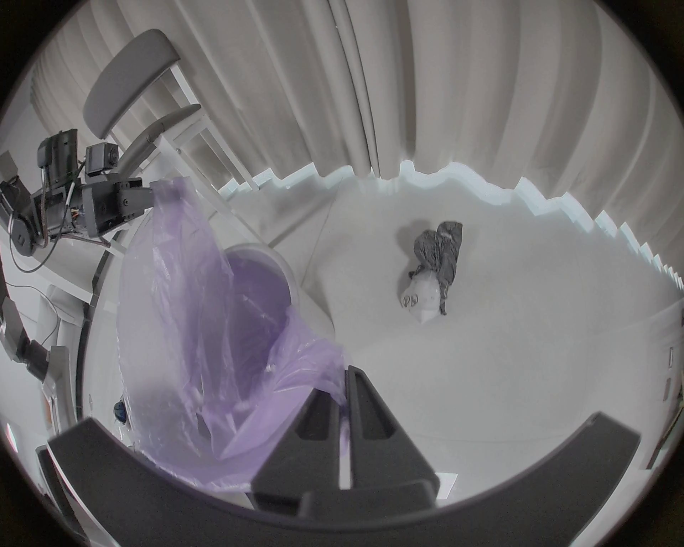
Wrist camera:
Subtracting the depth of the surface at (446, 262) from that of the surface at (502, 234) gives 2.9 inches.
Subtracting the depth of the surface at (451, 303) from that of the surface at (320, 163) gives 7.8 inches.
Subtracting the depth of the surface at (470, 412) from that of the surface at (357, 175) gives 11.9 inches.
The range from the camera to the surface at (314, 194) is 24.8 inches.
The distance from the surface at (314, 194) to the surface at (451, 303) is 21.8 inches.
